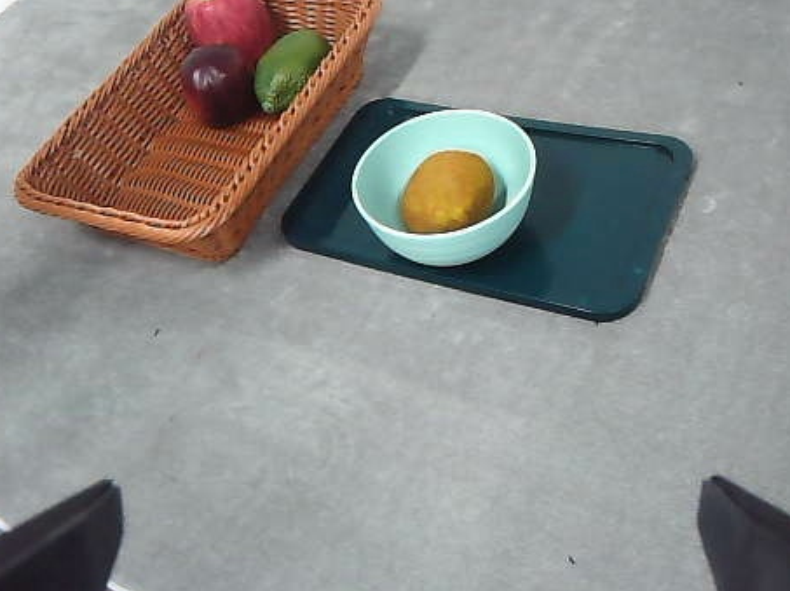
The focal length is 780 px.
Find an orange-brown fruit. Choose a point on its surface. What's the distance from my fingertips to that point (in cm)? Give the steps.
Where the fingertips would meet: at (416, 503), depth ~ 12.3 cm
Orange-brown fruit: at (449, 189), depth ~ 51.1 cm
Ahead = object depth - fingertip depth = 51.1 - 12.3 = 38.8 cm
Right of the fingertips ~ 2.4 cm
Down from the fingertips ~ -11.2 cm
Total distance = sqrt(ahead**2 + right**2 + down**2) = sqrt(38.8**2 + 2.4**2 + (-11.2)**2) = 40.5 cm
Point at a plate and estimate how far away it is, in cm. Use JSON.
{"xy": [606, 232], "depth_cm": 52.0}
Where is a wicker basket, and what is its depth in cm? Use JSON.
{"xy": [154, 180], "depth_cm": 64.4}
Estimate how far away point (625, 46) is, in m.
0.637
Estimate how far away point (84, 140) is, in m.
0.626
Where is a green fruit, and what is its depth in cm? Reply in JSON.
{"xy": [293, 68], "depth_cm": 61.6}
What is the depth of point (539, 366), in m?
0.473
